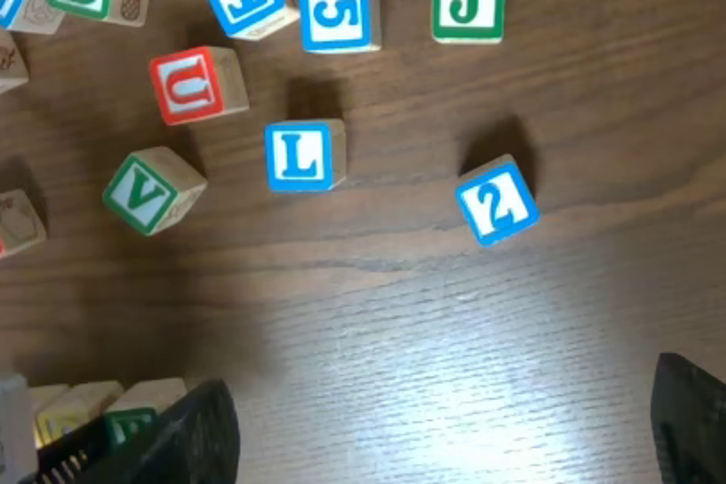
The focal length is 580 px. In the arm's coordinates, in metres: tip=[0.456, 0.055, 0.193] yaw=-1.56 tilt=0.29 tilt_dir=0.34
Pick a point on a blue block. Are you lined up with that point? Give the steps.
Blue block: pixel (493, 196)
Going straight down, the gripper lands at: (465, 222)
Offset right in the image ~ 0.012 m
Offset up in the image ~ 0.012 m
Image right, in the arm's axes = (cos(yaw), sin(yaw)) = (cos(-1.56), sin(-1.56)) = (0.011, -1.000)
Image up, in the arm's axes = (-sin(yaw), cos(yaw)) = (1.000, 0.011)
Move = offset right * image right + offset up * image up = 0.012 * (0.011, -1.000) + 0.012 * (1.000, 0.011) = (0.012, -0.012) m
Goal = tip + move = (0.456, 0.055) + (0.012, -0.012) = (0.468, 0.043) m
Length of the move = sqrt(0.012**2 + (-0.012)**2) = 0.017 m
Lined up (within 0.02 m)? 0.017 < 0.02, so yes
